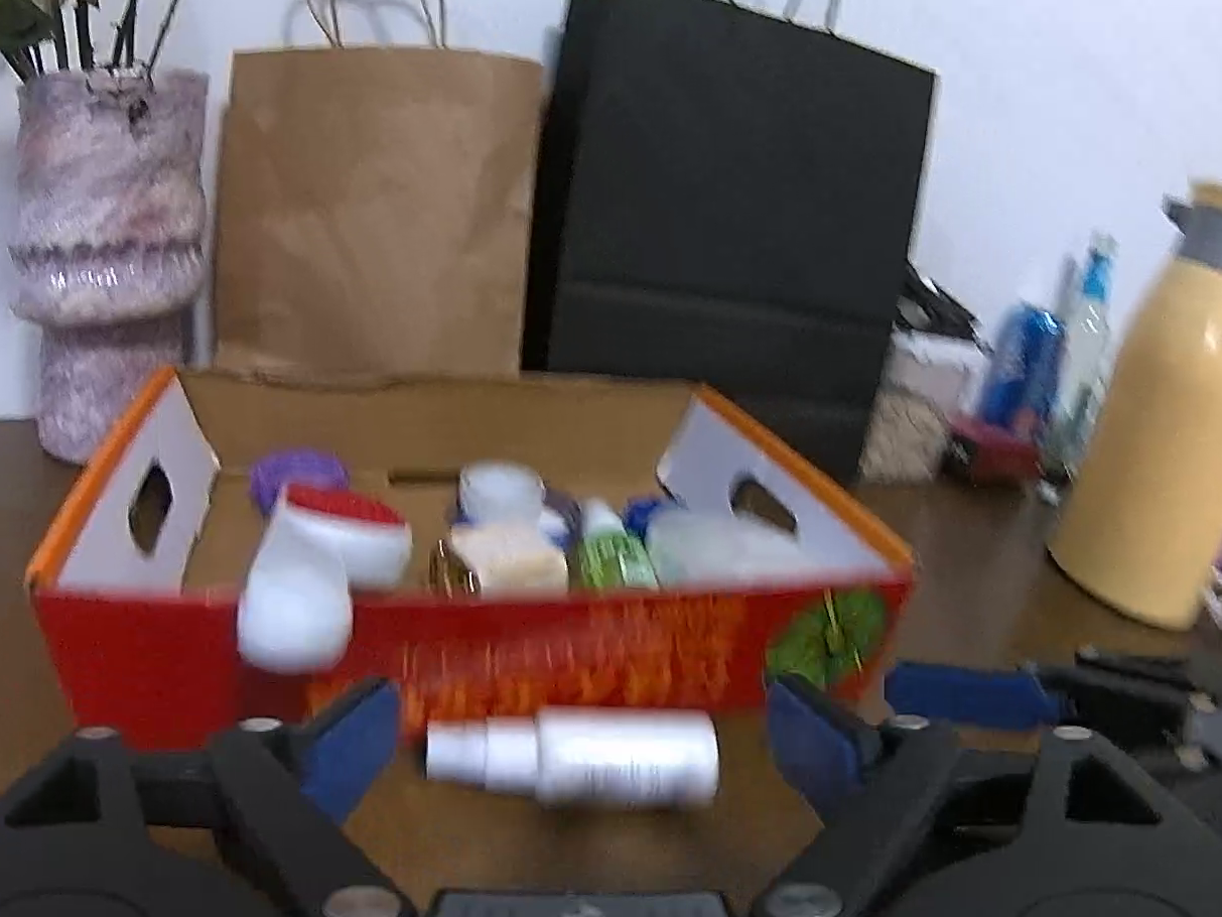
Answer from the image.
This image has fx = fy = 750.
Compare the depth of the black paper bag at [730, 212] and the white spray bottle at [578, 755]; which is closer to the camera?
The white spray bottle

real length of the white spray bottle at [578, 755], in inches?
3.9 inches

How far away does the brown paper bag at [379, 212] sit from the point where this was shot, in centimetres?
42.4 centimetres

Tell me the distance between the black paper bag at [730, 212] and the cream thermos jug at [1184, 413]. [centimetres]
33.3 centimetres

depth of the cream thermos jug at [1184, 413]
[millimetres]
376 millimetres

